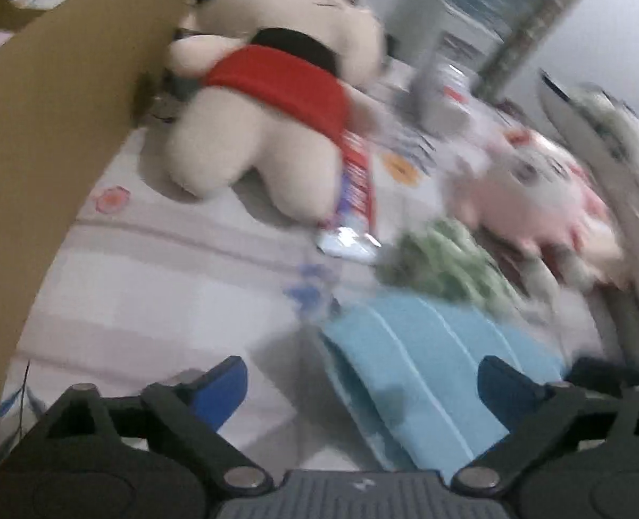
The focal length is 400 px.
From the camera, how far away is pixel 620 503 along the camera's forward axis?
1.55 inches

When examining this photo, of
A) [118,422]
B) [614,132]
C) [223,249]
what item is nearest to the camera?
[118,422]

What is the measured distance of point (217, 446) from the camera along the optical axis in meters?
0.070

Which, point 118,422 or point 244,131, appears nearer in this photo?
point 118,422

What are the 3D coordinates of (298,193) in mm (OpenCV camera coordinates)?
(-12, -36, 216)

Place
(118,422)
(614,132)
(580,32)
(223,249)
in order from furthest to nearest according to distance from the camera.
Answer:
(580,32), (614,132), (223,249), (118,422)

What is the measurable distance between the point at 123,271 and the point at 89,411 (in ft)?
0.326

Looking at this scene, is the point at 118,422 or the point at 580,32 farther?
the point at 580,32

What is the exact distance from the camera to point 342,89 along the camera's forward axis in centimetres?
22.3

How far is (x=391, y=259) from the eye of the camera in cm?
23.6

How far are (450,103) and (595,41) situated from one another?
1.639 metres

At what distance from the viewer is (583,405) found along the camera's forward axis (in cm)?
7.5

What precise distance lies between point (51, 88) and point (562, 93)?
1.866ft

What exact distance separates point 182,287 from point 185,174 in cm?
6.3

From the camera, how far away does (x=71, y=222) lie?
0.168 meters

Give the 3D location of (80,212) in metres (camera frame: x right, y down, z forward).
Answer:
(-0.121, -0.024, 0.174)

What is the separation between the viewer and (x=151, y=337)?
15.6 centimetres

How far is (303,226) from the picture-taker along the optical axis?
22.4 cm

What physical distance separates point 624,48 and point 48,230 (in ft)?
6.818

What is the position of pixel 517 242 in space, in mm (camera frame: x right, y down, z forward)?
(155, -14, 286)

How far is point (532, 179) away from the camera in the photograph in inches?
10.47

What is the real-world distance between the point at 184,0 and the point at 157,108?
7.7 cm

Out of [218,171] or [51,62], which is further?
[218,171]
